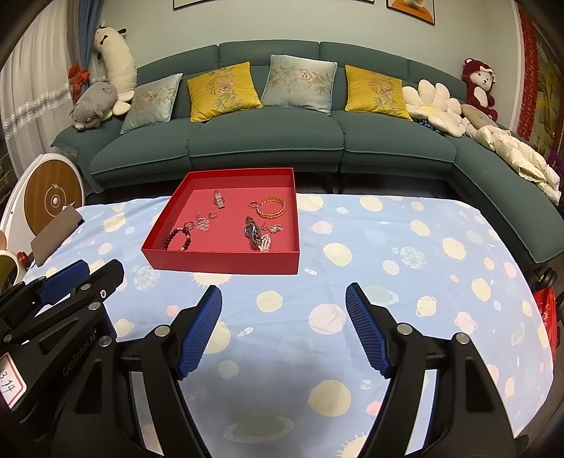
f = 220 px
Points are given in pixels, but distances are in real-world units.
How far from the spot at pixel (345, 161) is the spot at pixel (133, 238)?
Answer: I'd say 90 cm.
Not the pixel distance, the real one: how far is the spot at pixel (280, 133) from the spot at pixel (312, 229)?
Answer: Just about 66 cm.
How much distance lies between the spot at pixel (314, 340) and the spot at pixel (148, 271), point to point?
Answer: It's about 28 cm.
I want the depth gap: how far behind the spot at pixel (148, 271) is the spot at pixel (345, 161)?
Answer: by 64 cm
